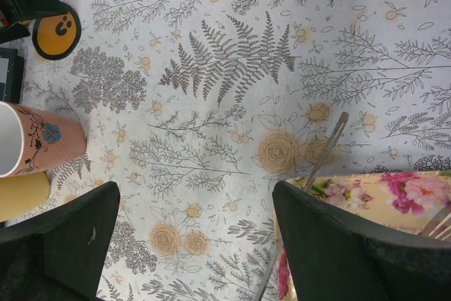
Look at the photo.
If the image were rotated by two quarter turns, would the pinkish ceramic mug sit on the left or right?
right
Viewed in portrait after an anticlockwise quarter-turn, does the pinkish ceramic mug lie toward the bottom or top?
bottom
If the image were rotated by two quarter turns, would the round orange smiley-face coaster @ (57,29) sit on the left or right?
right
